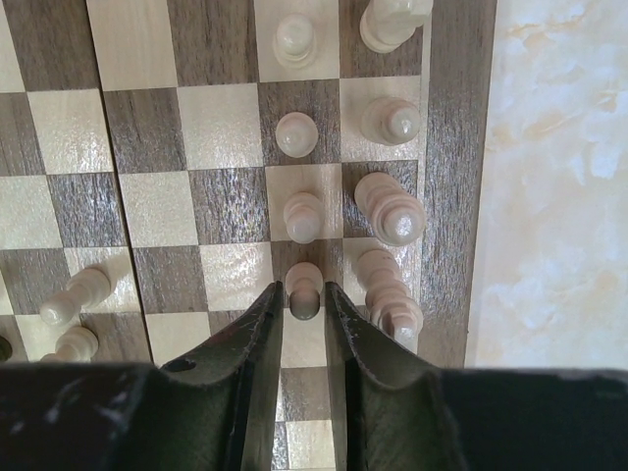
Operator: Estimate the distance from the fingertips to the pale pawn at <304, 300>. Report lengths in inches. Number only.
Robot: 0.3
